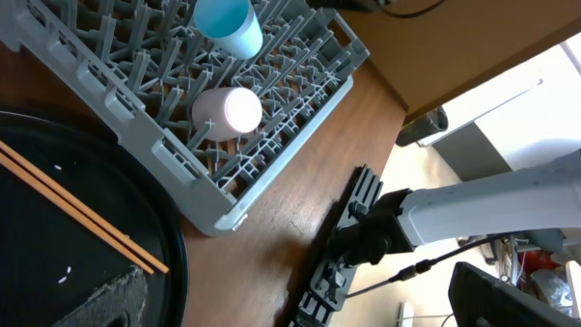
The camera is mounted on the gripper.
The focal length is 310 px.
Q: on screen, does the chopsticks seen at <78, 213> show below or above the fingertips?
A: Above.
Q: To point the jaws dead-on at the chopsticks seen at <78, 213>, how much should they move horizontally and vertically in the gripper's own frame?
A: Left 24.2 cm, down 11.9 cm.
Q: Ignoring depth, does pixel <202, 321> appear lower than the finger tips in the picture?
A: Yes.
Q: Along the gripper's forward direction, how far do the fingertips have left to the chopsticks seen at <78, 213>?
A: 21.2 cm.
